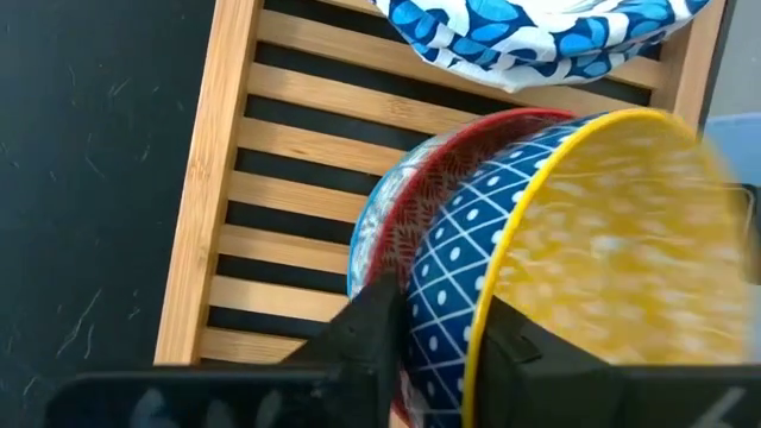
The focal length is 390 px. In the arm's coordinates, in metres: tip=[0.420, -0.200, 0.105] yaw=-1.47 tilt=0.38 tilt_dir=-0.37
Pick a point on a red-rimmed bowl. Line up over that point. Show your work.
Red-rimmed bowl: pixel (409, 226)
Spot straight below the gripper: (371, 251)
Gap right in the image ≈ -0.002 m
Gap up in the image ≈ 0.016 m
Image right, in the arm's axes = (cos(yaw), sin(yaw)) = (cos(-1.47), sin(-1.47)) = (0.101, -0.995)
Image up, in the arm's axes = (-sin(yaw), cos(yaw)) = (0.995, 0.101)
Move = gap right × image right + gap up × image up = -0.002 × (0.101, -0.995) + 0.016 × (0.995, 0.101) = (0.016, 0.004) m
Goal = tip + move = (0.420, -0.200) + (0.016, 0.004) = (0.436, -0.196) m
Distance to move = √(0.016² + 0.004²) = 0.016 m
Lined up before moving (within 0.02 m)? 0.016 < 0.02, so yes
